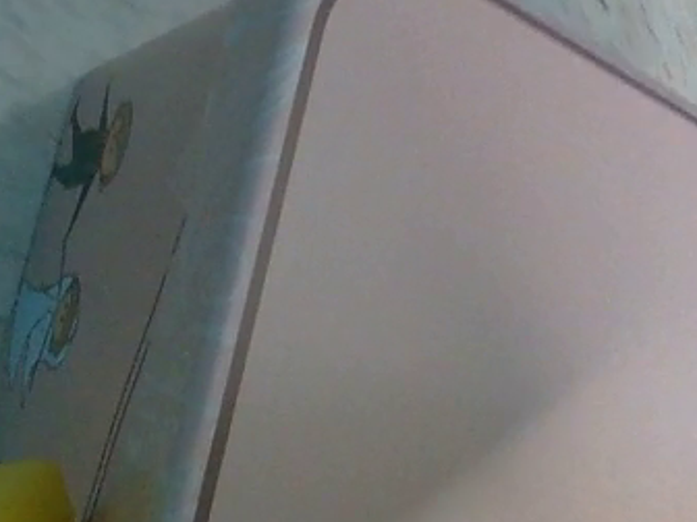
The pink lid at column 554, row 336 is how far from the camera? 0.104 meters.
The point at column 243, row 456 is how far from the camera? 0.080 meters.
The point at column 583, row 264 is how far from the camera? 0.107 meters.
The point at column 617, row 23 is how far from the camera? 0.243 meters.
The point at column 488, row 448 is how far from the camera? 0.098 meters.
